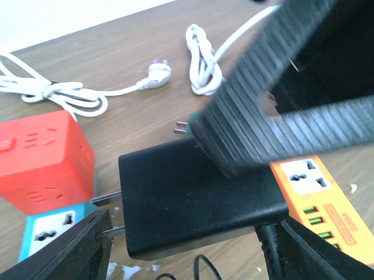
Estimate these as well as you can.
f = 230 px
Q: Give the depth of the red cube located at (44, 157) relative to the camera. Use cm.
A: 16.2 cm
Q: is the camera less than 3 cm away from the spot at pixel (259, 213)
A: no
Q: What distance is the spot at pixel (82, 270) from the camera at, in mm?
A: 60 mm
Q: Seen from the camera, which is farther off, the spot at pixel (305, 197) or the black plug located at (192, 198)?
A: the spot at pixel (305, 197)
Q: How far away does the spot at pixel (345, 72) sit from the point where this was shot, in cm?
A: 9.9 cm
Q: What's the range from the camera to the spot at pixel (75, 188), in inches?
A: 7.3 in
